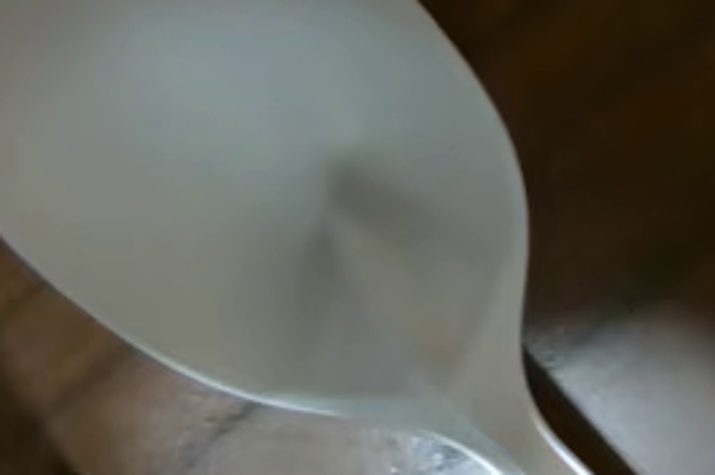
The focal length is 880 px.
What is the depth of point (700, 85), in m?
0.077
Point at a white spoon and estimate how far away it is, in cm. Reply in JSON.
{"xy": [187, 93], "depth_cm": 7.3}
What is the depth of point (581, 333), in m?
0.087
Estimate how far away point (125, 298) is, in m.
0.077
